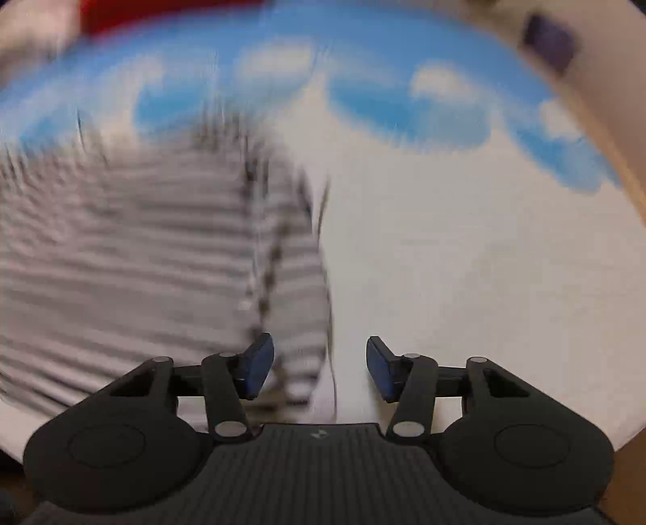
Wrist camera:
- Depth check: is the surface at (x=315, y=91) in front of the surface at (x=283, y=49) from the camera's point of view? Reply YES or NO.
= YES
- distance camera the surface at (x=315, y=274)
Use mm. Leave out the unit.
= 227
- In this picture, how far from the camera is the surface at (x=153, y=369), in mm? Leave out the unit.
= 82
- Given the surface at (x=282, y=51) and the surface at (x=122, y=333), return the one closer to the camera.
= surface at (x=122, y=333)
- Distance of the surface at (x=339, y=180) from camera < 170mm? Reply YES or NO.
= NO
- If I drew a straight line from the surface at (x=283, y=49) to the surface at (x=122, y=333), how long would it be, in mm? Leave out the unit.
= 531
